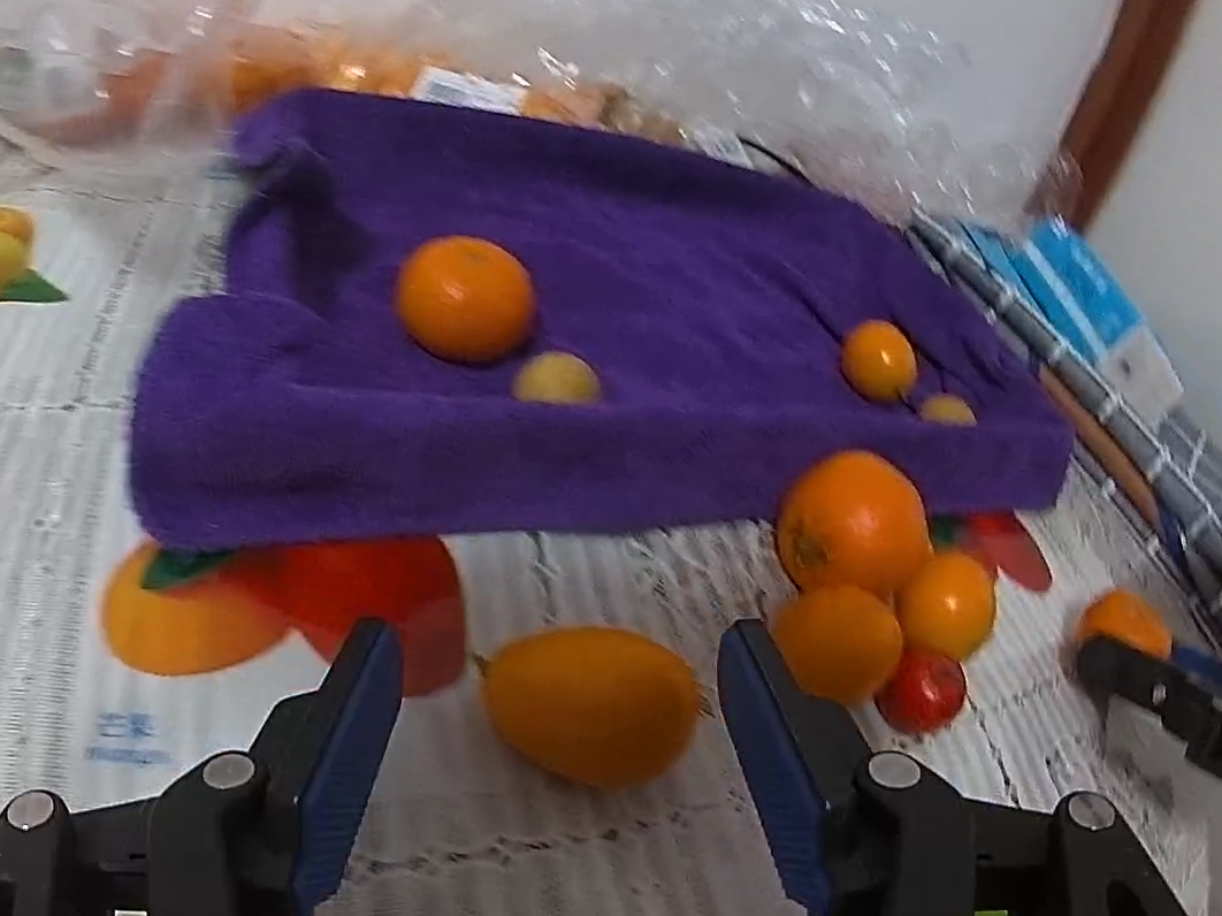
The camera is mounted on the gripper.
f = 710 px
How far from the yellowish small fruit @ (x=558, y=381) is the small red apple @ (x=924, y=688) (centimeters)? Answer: About 12.8 centimeters
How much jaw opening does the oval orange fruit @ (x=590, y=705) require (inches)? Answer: About 1.7 inches
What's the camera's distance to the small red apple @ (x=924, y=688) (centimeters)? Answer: About 15.9 centimeters
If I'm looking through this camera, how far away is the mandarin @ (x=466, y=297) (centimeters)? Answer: About 19.7 centimeters
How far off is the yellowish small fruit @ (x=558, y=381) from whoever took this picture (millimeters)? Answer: About 189 millimeters
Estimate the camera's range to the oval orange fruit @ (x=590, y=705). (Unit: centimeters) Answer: About 12.5 centimeters
